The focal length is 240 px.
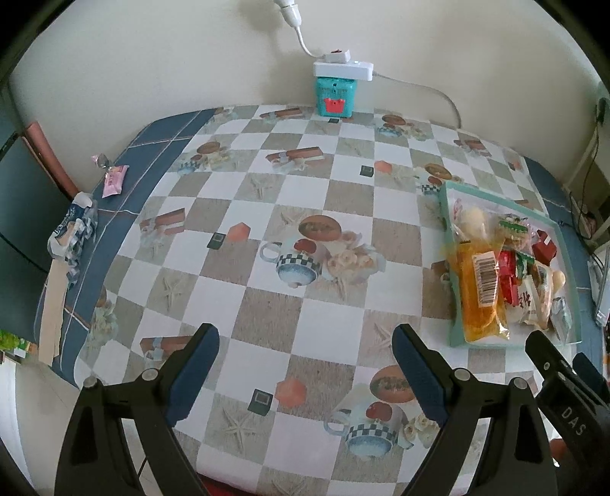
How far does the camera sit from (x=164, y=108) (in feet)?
1.636

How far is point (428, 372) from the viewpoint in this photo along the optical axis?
7.1 centimetres

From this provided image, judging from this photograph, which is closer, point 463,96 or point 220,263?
point 220,263

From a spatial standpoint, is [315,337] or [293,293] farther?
[293,293]

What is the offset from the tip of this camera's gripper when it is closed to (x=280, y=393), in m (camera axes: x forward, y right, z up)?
(0.072, -0.023, -0.094)

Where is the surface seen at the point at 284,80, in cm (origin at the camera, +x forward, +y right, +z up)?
(42.1, -4.5, 41.9)

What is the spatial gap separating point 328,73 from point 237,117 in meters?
0.232

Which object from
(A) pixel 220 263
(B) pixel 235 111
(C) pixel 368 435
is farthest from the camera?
(B) pixel 235 111

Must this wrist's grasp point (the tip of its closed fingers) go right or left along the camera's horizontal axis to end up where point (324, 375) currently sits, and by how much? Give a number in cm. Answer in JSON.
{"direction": "right", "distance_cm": 2.0}

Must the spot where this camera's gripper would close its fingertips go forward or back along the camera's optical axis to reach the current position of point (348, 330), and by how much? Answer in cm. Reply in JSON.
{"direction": "forward", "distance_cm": 10.0}

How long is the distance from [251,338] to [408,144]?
418 mm

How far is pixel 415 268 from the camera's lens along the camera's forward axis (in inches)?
10.15

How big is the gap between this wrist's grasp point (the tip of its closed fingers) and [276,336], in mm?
113

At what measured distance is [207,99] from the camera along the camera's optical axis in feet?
1.566

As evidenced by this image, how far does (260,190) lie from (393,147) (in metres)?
0.252

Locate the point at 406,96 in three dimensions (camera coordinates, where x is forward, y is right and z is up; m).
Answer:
(0.392, 0.231, 0.372)

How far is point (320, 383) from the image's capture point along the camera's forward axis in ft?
0.678

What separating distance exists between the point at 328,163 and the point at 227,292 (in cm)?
24.7

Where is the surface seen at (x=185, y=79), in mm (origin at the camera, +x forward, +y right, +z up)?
(420, -314, 485)

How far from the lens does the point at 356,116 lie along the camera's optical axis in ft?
1.401

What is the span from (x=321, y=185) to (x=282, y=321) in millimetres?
200

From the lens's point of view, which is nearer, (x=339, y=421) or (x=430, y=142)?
(x=339, y=421)

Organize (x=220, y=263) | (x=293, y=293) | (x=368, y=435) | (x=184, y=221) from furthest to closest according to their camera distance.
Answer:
(x=184, y=221) > (x=220, y=263) > (x=293, y=293) > (x=368, y=435)

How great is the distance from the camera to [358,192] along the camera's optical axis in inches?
12.46

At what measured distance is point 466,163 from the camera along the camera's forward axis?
347 mm

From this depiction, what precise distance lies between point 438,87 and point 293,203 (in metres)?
0.437

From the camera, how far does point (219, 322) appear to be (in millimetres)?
241
